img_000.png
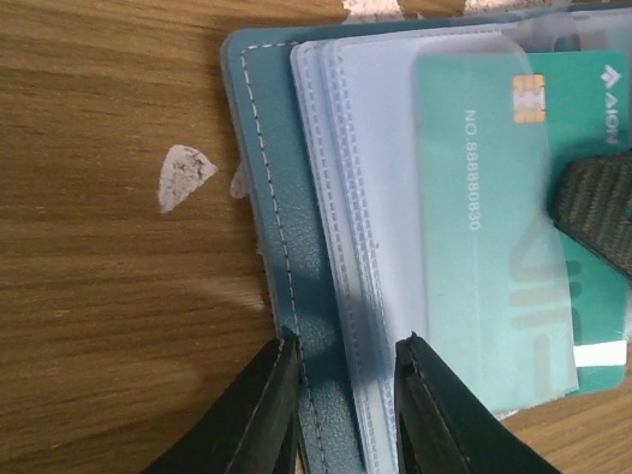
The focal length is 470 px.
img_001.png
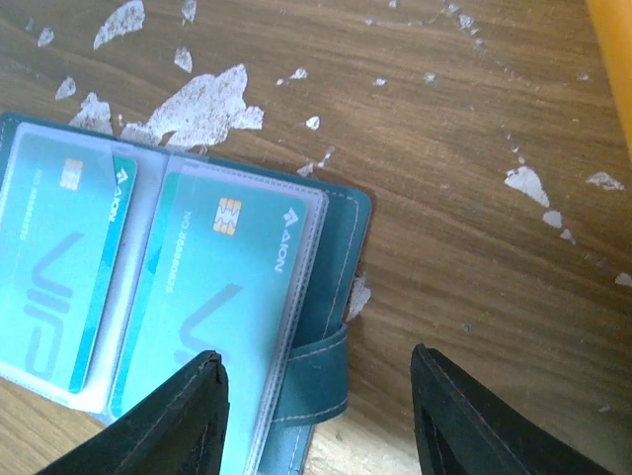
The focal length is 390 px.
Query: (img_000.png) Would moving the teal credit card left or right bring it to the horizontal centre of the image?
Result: Left.
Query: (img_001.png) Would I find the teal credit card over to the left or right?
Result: Left.
